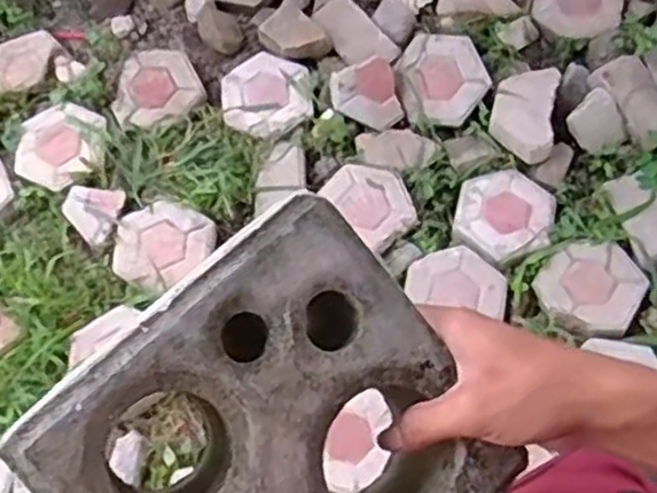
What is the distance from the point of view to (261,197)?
1672 mm

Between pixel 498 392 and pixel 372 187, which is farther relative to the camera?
pixel 372 187

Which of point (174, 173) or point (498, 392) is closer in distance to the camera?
point (498, 392)

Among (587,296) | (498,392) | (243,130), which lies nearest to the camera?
(498,392)

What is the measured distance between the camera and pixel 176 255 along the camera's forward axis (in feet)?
5.28

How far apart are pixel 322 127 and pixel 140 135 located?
1.277ft

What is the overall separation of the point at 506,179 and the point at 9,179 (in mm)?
1062

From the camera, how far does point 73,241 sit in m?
1.67

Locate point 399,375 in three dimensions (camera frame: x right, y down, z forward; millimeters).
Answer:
(38, 69, 421)

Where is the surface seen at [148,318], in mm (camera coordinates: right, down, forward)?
(-87, 35, 385)

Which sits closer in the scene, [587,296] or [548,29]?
[587,296]

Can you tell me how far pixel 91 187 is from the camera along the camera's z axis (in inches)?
66.81

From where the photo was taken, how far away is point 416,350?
422 mm

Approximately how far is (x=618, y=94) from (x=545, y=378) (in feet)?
4.76

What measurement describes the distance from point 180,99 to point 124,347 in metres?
1.39

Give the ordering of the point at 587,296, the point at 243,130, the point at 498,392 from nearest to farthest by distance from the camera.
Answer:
the point at 498,392, the point at 587,296, the point at 243,130

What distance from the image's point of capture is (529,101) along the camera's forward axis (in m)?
1.68

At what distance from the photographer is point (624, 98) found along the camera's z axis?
168.2cm

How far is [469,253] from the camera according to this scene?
1.61 metres

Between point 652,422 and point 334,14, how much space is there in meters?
1.50

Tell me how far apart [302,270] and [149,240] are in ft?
4.15

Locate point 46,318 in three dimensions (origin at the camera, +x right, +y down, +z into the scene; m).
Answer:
(-0.558, 0.142, 1.580)

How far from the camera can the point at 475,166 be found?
66.65 inches
